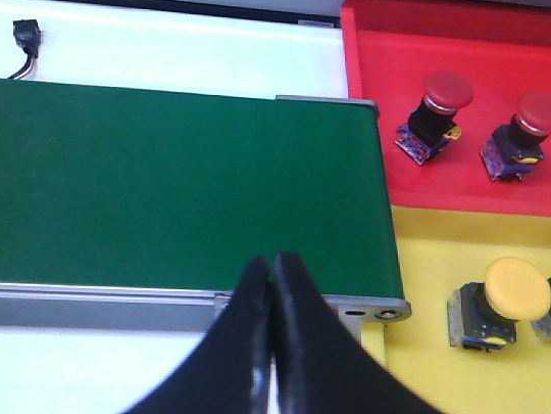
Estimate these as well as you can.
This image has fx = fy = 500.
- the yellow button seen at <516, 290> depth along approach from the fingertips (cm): 14.7
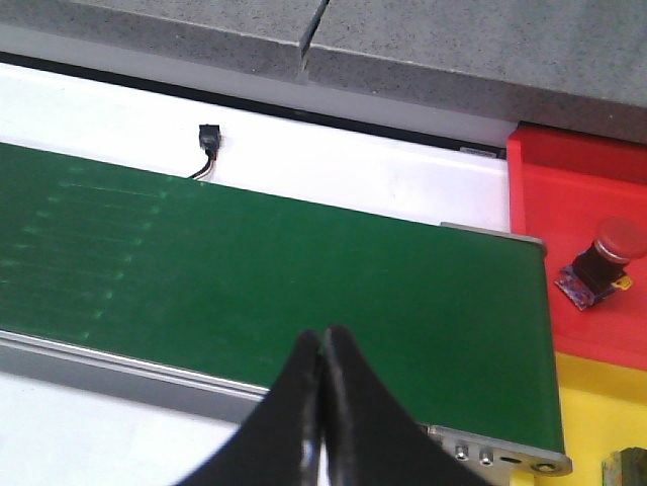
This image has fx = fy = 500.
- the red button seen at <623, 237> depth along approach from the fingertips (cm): 24.6
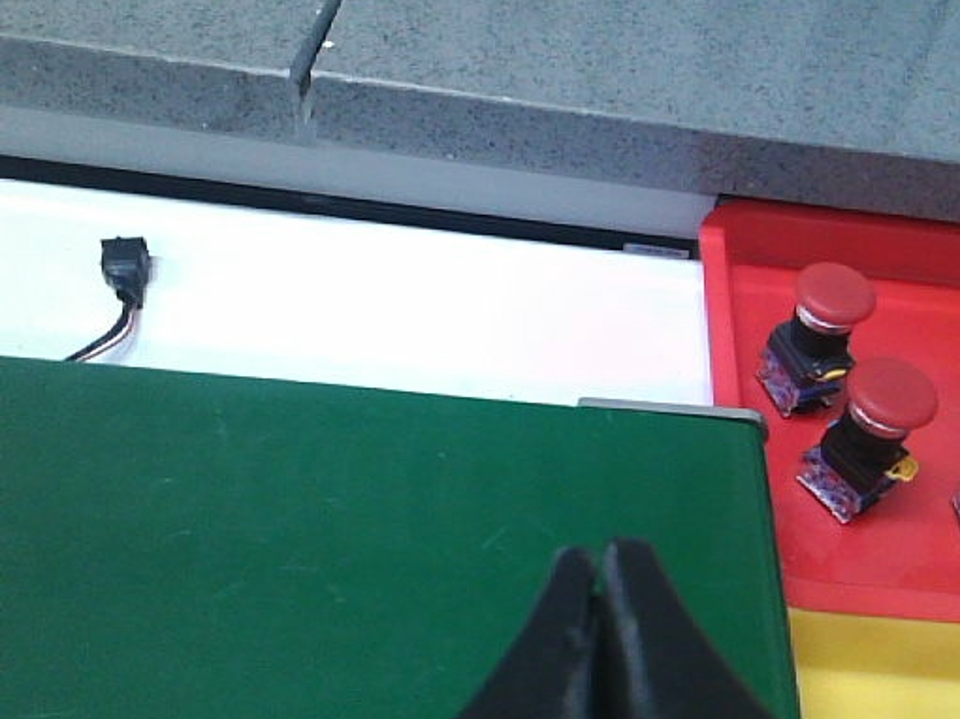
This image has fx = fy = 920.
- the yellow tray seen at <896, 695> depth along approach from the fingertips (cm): 21.0
